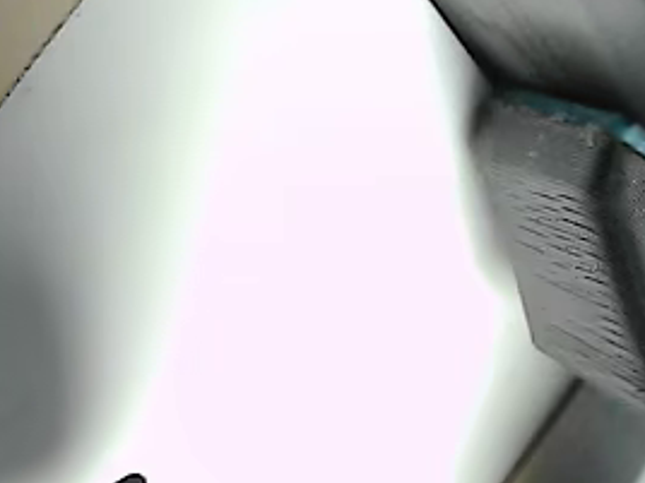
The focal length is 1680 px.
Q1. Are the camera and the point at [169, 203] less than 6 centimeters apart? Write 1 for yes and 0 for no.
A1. 0

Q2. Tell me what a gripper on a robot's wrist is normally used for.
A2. It is used for grasping and holding objects so they can be moved.

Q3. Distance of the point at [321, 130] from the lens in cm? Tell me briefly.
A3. 14.3 centimeters from the camera.

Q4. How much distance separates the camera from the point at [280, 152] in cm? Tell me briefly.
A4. Approximately 14.0 centimeters.

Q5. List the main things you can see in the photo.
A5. A bright white surface, a ridged grey block, dark grey parts

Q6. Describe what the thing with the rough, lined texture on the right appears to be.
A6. It looks like a grey block-shaped piece with fine ridges, though its exact identity is unclear.

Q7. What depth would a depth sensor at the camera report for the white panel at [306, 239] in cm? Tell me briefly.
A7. The depth is 14.9 centimeters.

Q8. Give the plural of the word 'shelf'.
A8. Shelves

